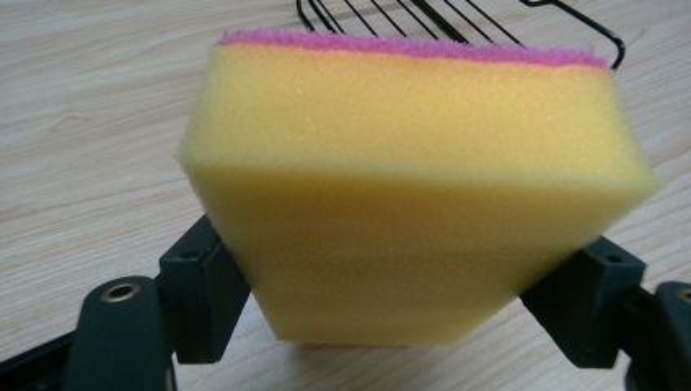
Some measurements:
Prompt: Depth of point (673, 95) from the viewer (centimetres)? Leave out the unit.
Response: 26.2

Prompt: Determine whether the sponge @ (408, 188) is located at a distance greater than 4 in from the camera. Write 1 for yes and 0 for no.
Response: 0

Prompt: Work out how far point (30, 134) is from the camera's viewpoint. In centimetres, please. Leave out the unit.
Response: 20.7

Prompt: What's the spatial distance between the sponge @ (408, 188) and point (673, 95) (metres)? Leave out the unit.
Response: 0.330

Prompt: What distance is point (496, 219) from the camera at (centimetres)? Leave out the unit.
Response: 5.0

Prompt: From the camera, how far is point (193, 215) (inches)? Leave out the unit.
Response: 7.2

